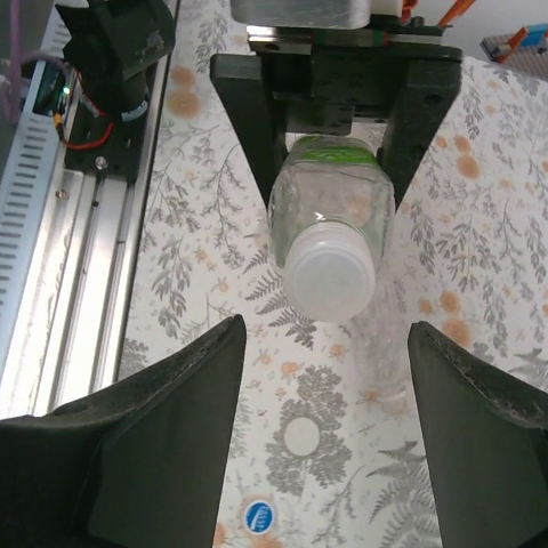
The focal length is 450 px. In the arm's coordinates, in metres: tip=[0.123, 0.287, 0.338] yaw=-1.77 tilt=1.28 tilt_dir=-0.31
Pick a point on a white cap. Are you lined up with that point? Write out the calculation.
White cap: pixel (329, 271)
Spot straight below the gripper: (209, 410)
Offset right in the picture ≈ 0.000 m
Offset up in the picture ≈ 0.019 m
Picture right, in the arm's axes = (cos(yaw), sin(yaw)) = (cos(-1.77), sin(-1.77)) = (-0.198, -0.980)
Picture up, in the arm's axes = (-sin(yaw), cos(yaw)) = (0.980, -0.198)
Move = offset right * picture right + offset up * picture up = 0.000 * (-0.198, -0.980) + 0.019 * (0.980, -0.198) = (0.019, -0.004) m
New position = tip + move = (0.123, 0.287) + (0.019, -0.004) = (0.142, 0.283) m
Distance to move = sqrt(0.019^2 + (-0.004)^2) = 0.019 m
Lined up (within 0.02 m)? 0.019 < 0.02, so yes
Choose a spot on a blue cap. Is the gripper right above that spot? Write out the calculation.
Blue cap: pixel (258, 517)
Spot straight below the gripper: (209, 410)
Offset right in the picture ≈ 0.053 m
Offset up in the picture ≈ -0.094 m
Picture right, in the arm's axes = (cos(yaw), sin(yaw)) = (cos(-1.77), sin(-1.77)) = (-0.198, -0.980)
Picture up, in the arm's axes = (-sin(yaw), cos(yaw)) = (0.980, -0.198)
Move = offset right * picture right + offset up * picture up = 0.053 * (-0.198, -0.980) + (-0.094) * (0.980, -0.198) = (-0.103, -0.033) m
New position = tip + move = (0.123, 0.287) + (-0.103, -0.033) = (0.020, 0.254) m
Distance to move = sqrt((-0.103)^2 + (-0.033)^2) = 0.108 m
Lined up (within 0.02 m)? 0.108 >= 0.02, so no
